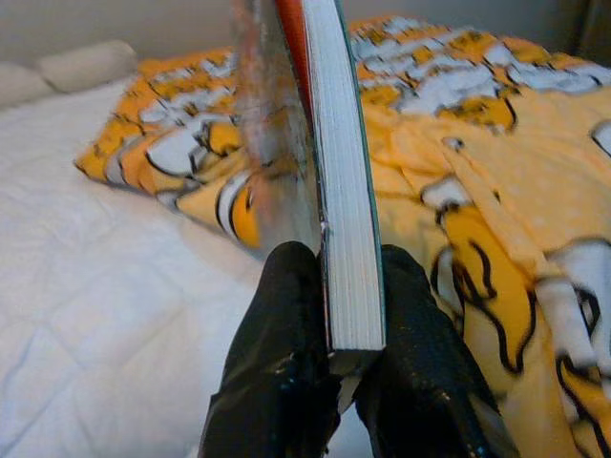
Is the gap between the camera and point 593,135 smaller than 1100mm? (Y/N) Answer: Y
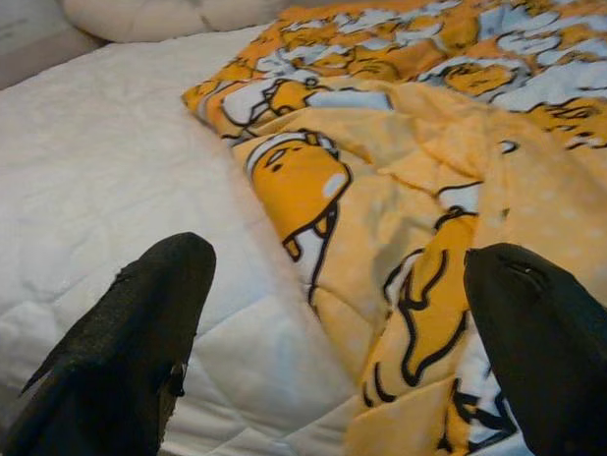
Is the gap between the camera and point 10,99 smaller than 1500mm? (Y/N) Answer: Y
